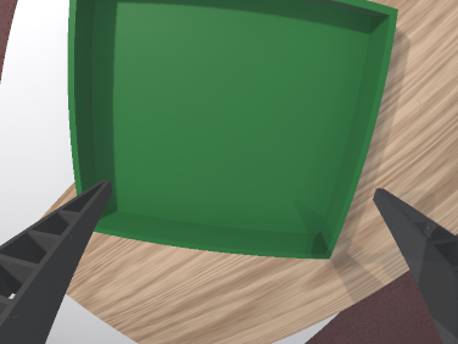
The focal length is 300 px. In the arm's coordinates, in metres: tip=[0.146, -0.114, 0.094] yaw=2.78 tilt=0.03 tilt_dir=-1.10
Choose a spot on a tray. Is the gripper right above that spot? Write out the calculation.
Tray: at (223, 106)
Spot straight below the gripper: (241, 97)
Error right in the image ≈ -0.015 m
Error up in the image ≈ -0.009 m
Image right, in the arm's axes = (cos(yaw), sin(yaw)) = (cos(2.78), sin(2.78)) = (-0.935, 0.354)
Image up, in the arm's axes = (-sin(yaw), cos(yaw)) = (-0.354, -0.935)
Move = error right * image right + error up * image up = -0.015 * (-0.935, 0.354) + (-0.009) * (-0.354, -0.935) = (0.017, 0.003) m
Target = tip + move = (0.146, -0.114) + (0.017, 0.003) = (0.163, -0.111) m
Length of the move = sqrt(0.017^2 + 0.003^2) = 0.017 m
Lined up (within 0.02 m)? 0.017 < 0.02, so yes
